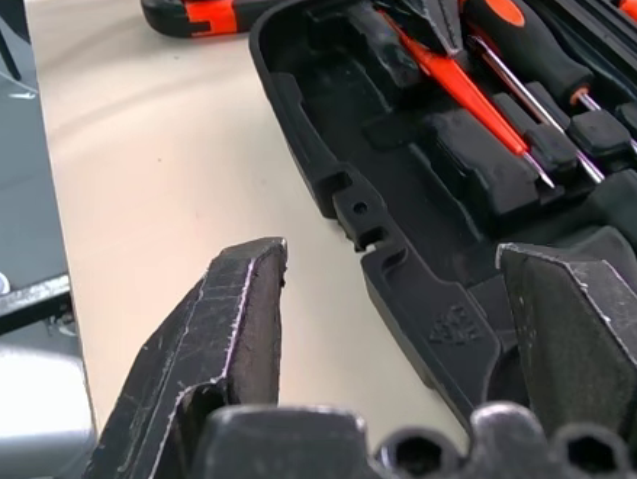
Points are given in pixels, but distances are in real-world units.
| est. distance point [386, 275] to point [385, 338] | 2.4 cm. |
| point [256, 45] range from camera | 24.5 cm. |
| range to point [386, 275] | 18.1 cm. |
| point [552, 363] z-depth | 8.7 cm. |
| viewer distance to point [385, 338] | 19.1 cm. |
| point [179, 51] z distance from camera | 29.1 cm. |
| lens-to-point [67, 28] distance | 30.8 cm. |
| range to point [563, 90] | 22.9 cm. |
